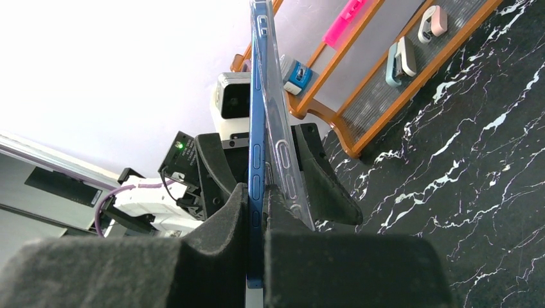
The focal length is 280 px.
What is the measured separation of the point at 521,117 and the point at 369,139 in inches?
9.49

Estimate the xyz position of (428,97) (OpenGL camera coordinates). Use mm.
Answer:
(268, 102, -475)

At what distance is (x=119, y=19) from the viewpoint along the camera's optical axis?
0.629 m

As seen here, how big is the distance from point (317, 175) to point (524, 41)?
1.153 feet

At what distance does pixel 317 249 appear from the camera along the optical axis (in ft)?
0.108

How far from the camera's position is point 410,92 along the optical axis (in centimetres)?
48.8

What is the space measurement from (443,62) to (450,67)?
0.074 ft

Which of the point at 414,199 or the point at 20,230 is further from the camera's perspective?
the point at 20,230

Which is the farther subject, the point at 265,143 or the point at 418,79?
the point at 418,79

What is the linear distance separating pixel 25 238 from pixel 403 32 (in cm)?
364.3

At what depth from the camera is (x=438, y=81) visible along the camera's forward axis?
0.472m

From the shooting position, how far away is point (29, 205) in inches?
109.52

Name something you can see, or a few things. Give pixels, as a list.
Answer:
- clear case (285, 151)

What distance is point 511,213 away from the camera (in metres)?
0.291

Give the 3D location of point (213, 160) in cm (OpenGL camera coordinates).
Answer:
(-5.1, -0.3, -23.8)

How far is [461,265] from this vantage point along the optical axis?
12.30 inches

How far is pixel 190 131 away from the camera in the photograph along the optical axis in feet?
2.515

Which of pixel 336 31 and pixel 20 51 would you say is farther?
pixel 20 51
